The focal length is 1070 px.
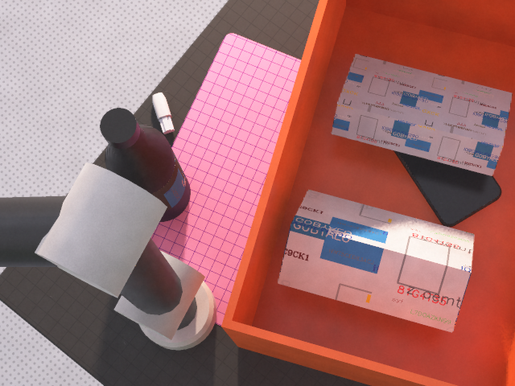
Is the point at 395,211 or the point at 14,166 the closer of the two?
the point at 395,211

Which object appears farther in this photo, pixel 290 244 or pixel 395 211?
pixel 395 211

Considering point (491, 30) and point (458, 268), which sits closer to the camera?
point (458, 268)

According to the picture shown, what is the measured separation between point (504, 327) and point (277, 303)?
0.221 metres

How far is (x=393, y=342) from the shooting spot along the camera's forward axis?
104.1 centimetres

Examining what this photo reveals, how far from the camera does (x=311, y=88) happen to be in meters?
1.008

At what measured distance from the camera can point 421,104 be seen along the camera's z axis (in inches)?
40.66

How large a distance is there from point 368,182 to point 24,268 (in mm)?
358

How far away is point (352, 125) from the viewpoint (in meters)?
1.034

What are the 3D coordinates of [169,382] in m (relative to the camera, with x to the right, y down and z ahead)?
(-0.086, 0.185, 1.048)

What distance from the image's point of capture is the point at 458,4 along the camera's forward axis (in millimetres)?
1047

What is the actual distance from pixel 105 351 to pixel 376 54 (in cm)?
41.0

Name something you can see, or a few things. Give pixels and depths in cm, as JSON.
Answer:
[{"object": "box", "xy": [378, 260], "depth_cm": 96.0}, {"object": "bottle", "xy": [145, 160], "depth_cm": 92.4}]

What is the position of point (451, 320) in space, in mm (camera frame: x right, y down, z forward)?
(174, 115, 966)

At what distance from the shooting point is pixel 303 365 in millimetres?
1037

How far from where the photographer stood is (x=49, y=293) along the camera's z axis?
1.077m

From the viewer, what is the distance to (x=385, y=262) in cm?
96.0

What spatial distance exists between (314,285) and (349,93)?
19.1 centimetres
